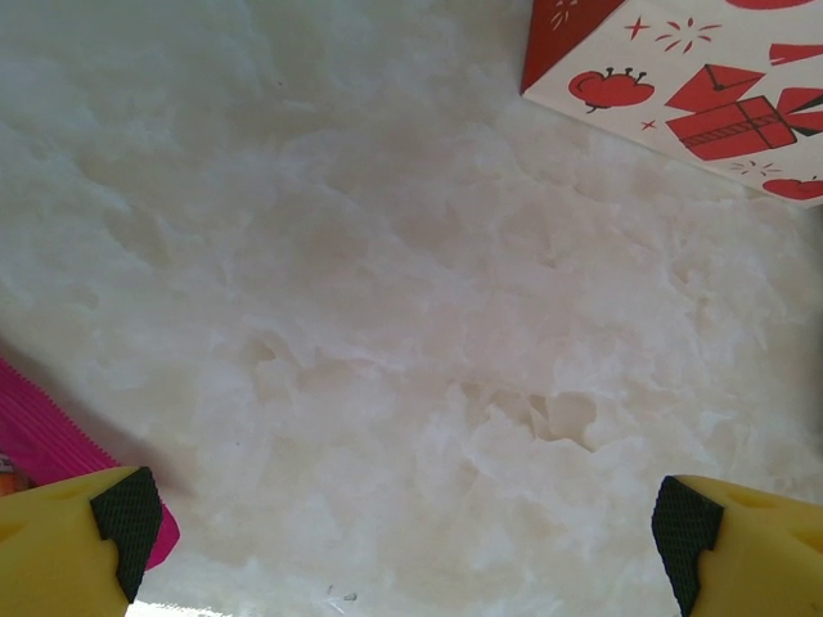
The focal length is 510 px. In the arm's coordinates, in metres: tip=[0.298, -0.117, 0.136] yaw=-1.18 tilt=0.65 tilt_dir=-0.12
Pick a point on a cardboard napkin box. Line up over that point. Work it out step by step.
Cardboard napkin box: at (710, 82)
Going straight down, the gripper lands at: (300, 423)
Gap right in the picture ≈ 0.160 m
Gap up in the picture ≈ 0.146 m
Picture right, in the arm's axes = (cos(yaw), sin(yaw)) = (cos(-1.18), sin(-1.18)) = (0.381, -0.925)
Picture up, in the arm's axes = (-sin(yaw), cos(yaw)) = (0.925, 0.381)
Move = gap right × picture right + gap up × picture up = 0.160 × (0.381, -0.925) + 0.146 × (0.925, 0.381) = (0.196, -0.092) m
Goal = tip + move = (0.298, -0.117) + (0.196, -0.092) = (0.494, -0.209) m
Length of the move = √(0.196² + (-0.092)²) = 0.217 m
Lined up already (within 0.02 m)? 0.217 ≥ 0.02, so no
